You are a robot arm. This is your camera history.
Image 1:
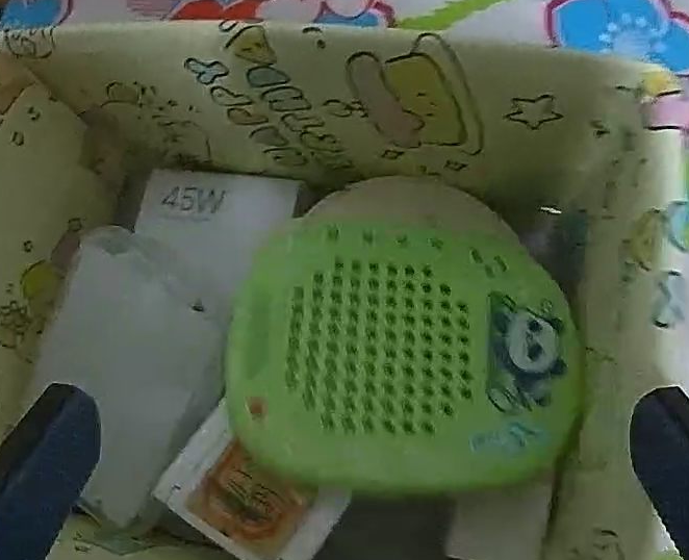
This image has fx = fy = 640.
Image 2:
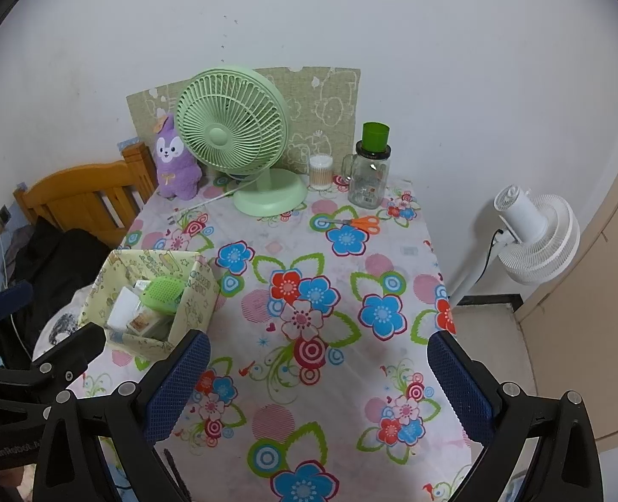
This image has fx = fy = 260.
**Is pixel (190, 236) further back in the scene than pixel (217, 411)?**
yes

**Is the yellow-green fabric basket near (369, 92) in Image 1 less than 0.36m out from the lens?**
yes

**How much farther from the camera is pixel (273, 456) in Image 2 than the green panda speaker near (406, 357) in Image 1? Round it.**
0.10m

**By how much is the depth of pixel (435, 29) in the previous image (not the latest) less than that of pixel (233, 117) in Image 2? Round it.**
0.10m

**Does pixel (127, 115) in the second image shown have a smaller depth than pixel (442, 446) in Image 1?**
no

